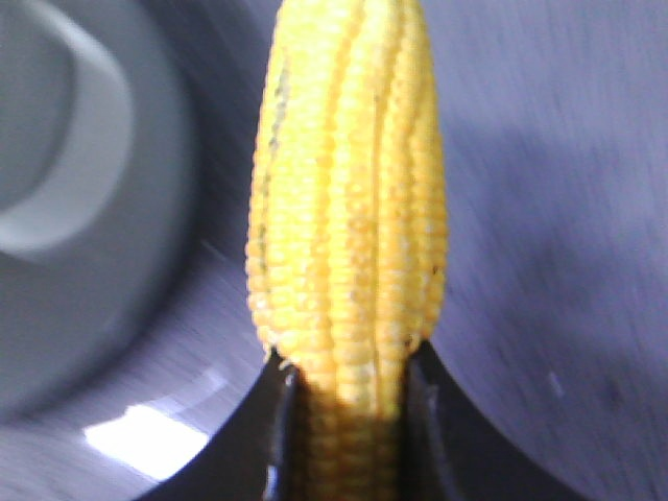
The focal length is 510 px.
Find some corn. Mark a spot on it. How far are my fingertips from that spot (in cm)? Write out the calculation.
Where the fingertips would meet: pixel (341, 378), depth ≈ 11.7 cm
Corn: pixel (350, 209), depth ≈ 9.5 cm
Forward = object depth - fingertip depth = 9.5 - 11.7 = -2.2 cm
Right of the fingertips ≈ 0.2 cm
Down from the fingertips ≈ -3.8 cm
Total distance = √(forward² + right² + down²) = √((-2.2)² + 0.2² + (-3.8)²) = 4.4 cm
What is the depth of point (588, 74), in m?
0.27
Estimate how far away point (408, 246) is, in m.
0.10
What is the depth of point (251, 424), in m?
0.08
